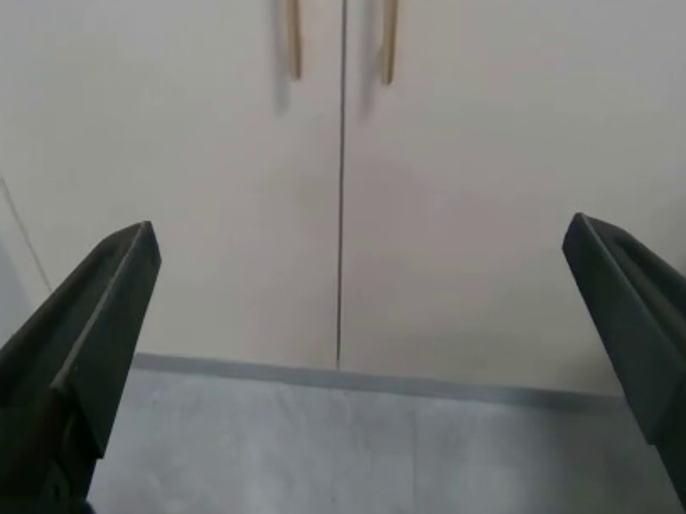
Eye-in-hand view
Would the double cabinet doors located at <462, 171> be more than 40 centimeters from the camera in this shot? True or false? True
Please tell me the depth of the surface at <531, 171> as seen from the camera. A rough figure will do. 55 centimeters
How far does the surface at <285, 307> lie from the point of view of this shot? A rough figure will do. 68 centimeters
is the surface at <653, 235> nearer to camera compared to the surface at <358, 39>
True or false? False
Could you work out the distance between the surface at <285, 307> and the surface at <653, 235>? A rough figure will do. 42 centimeters
